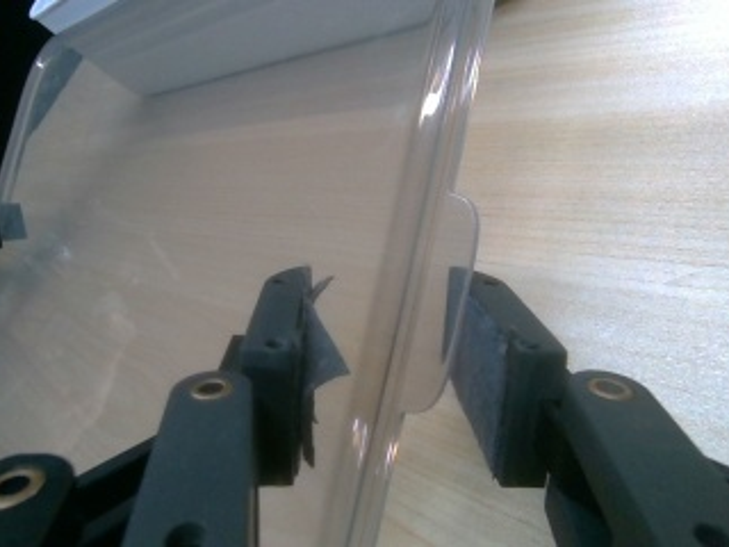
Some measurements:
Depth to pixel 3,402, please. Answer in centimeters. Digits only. 25.1
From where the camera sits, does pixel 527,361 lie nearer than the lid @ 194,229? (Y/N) Y
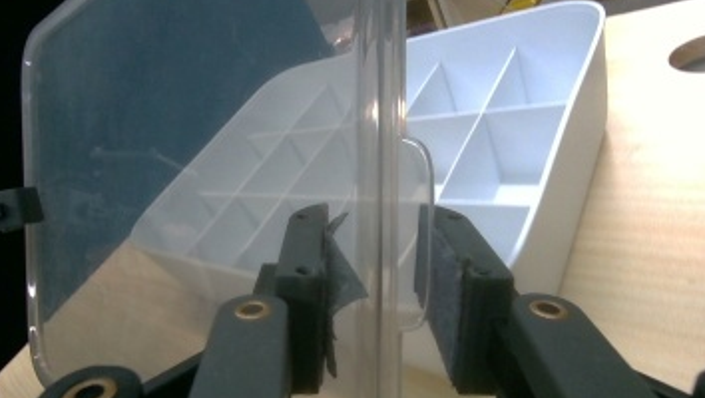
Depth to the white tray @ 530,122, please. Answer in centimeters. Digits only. 26.8
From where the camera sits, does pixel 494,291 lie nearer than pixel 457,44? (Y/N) Y
